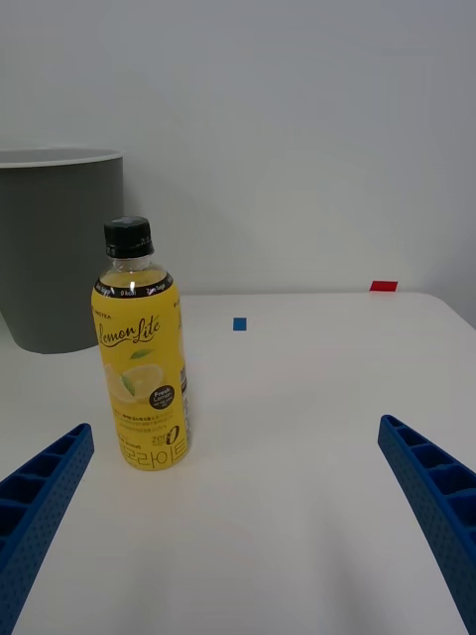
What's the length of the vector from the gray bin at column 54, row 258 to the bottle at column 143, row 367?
226 millimetres
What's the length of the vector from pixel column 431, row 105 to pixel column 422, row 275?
253 millimetres
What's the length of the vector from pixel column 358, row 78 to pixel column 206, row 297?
376 millimetres
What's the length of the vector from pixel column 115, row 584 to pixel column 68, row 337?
308 millimetres
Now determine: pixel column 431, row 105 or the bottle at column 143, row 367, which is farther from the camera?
pixel column 431, row 105
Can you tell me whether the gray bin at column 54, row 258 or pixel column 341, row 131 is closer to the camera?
the gray bin at column 54, row 258
